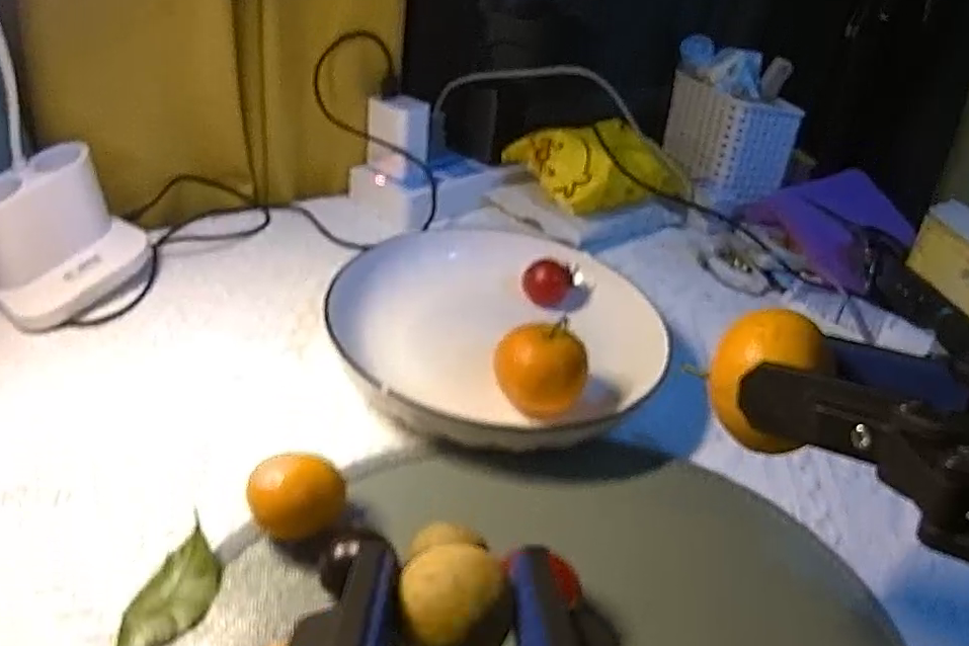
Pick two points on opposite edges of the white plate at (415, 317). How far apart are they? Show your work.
Real size ≈ 17.3 cm
Opposite edges: (331, 340), (669, 340)
Size in pixels = 669 − 331 = 338 px
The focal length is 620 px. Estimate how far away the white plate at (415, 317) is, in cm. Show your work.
Depth = focal length × real size ÷ size in pixels = 620 × 17.3 ÷ 338 = 31.7 cm
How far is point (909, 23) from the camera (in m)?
0.65
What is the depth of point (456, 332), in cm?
33.4
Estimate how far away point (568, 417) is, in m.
0.29
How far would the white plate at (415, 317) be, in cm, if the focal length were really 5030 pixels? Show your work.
Depth = focal length × real size ÷ size in pixels = 5030 × 17.3 ÷ 338 = 257.5 cm
